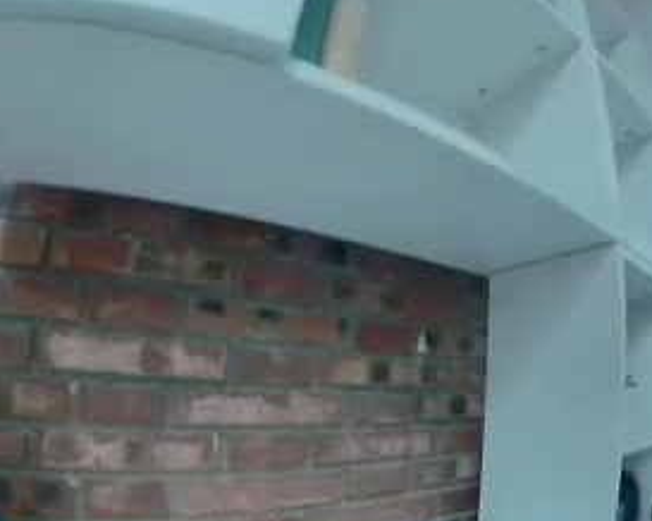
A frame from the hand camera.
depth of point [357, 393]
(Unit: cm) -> 54.5 centimeters.
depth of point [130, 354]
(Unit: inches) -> 18.0 inches.
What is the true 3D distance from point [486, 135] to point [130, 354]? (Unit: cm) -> 67.9 centimeters.
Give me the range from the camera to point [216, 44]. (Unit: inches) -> 8.9 inches.
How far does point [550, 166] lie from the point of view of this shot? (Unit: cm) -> 48.4 centimeters.
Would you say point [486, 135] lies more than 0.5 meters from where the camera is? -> Yes.
